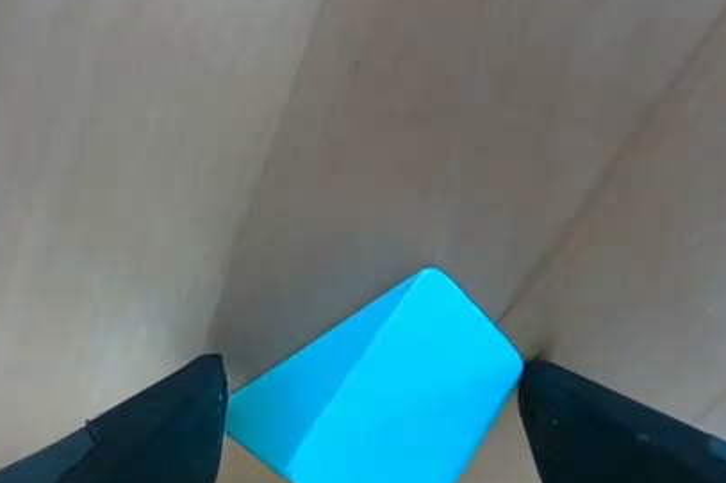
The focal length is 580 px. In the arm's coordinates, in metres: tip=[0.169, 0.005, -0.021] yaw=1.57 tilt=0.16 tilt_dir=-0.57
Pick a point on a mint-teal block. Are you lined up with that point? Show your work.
Mint-teal block: at (375, 414)
Going straight down, the gripper lands at: (375, 389)
Offset right in the picture ≈ 0.000 m
Offset up in the picture ≈ 0.006 m, ignoring height (the point only appears below the landing spot because of the viewpoint)
Picture right, in the arm's axes = (cos(yaw), sin(yaw)) = (cos(1.57), sin(1.57)) = (0.001, 1.000)
Picture up, in the arm's axes = (-sin(yaw), cos(yaw)) = (-1.000, 0.001)
Move = offset right × picture right + offset up × picture up = 0.000 × (0.001, 1.000) + 0.006 × (-1.000, 0.001) = (-0.006, 0.000) m
New position = tip + move = (0.169, 0.005) + (-0.006, 0.000) = (0.163, 0.005) m
Distance to move = √((-0.006)² + 0.000²) = 0.006 m
Lined up (within 0.02 m)? 0.006 < 0.02, so yes
